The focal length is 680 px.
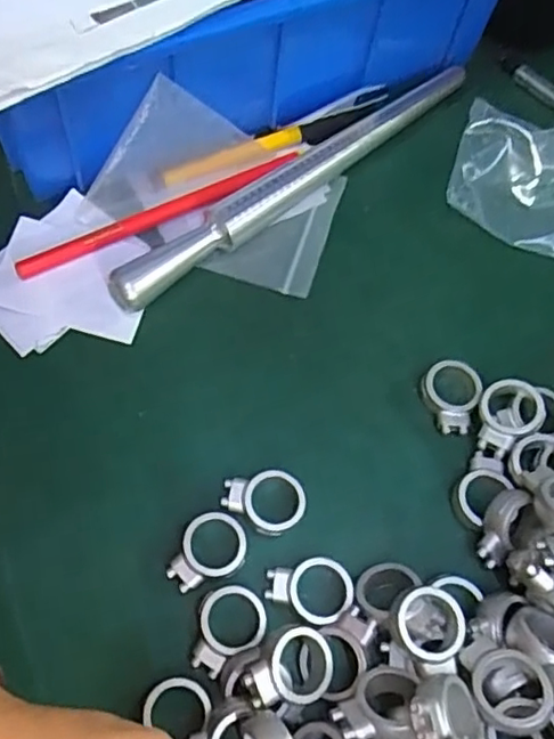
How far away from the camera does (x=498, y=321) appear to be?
337 mm

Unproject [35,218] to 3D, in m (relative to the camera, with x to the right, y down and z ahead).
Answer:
(-0.122, -0.077, 0.337)

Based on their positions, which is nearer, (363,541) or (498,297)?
(363,541)

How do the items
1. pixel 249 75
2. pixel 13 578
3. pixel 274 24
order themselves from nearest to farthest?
pixel 13 578 < pixel 274 24 < pixel 249 75

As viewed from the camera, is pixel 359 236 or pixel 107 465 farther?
pixel 359 236

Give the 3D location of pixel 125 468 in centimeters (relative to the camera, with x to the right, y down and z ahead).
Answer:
(-6.5, 4.3, 29.0)

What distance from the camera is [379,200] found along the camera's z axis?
1.207 ft

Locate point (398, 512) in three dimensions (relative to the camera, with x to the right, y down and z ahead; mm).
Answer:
(51, 61, 296)

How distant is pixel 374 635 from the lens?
0.845ft

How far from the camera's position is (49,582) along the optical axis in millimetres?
270

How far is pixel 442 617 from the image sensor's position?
259mm

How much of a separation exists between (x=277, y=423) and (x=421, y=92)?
0.688 ft

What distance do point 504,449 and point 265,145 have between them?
19.8 centimetres

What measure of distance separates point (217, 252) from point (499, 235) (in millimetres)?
145

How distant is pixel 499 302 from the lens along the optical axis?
34.2 centimetres

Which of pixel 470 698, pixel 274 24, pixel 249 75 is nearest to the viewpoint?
pixel 470 698

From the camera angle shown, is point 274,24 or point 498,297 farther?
point 498,297

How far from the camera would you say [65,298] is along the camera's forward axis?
322mm

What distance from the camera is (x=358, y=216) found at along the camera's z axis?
36.3 centimetres

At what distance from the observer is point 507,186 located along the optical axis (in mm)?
370

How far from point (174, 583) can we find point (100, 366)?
106 millimetres

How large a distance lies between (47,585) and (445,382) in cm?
19.3

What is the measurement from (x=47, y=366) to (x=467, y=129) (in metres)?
0.25
